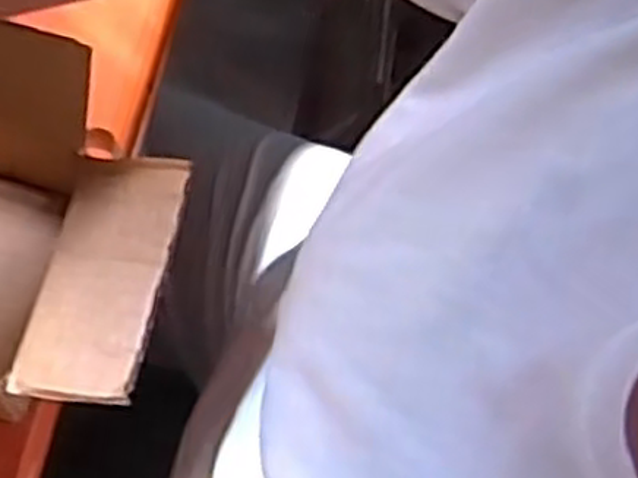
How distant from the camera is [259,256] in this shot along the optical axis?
2.188 ft

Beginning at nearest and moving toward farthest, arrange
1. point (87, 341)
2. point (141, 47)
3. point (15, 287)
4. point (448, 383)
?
point (448, 383) < point (87, 341) < point (15, 287) < point (141, 47)

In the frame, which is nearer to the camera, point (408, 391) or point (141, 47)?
point (408, 391)

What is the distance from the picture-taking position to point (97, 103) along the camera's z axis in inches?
20.50

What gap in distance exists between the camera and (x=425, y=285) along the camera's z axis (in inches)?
11.71

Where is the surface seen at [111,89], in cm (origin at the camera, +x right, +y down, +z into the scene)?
(-10.9, -7.8, 52.0)

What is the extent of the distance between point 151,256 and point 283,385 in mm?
89

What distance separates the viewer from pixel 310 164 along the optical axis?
27.24 inches

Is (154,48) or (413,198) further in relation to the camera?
(154,48)

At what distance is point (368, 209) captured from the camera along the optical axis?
1.041 feet

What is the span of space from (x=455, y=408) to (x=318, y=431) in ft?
0.164

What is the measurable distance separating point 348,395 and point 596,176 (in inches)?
3.86

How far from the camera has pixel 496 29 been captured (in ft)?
1.011

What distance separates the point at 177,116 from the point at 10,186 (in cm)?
26.9

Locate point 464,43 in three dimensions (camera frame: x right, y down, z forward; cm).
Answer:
(4.6, -6.3, 32.6)

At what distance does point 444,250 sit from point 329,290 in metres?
0.044

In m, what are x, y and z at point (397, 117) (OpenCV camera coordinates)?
(0.027, -0.043, 0.359)

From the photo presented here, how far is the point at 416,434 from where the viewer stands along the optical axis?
0.288 metres

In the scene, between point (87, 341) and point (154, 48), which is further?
point (154, 48)

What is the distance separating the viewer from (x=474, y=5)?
318mm

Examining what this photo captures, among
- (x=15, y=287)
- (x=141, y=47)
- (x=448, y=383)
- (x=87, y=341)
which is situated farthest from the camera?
(x=141, y=47)

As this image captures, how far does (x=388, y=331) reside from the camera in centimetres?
30.3

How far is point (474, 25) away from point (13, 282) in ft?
0.837
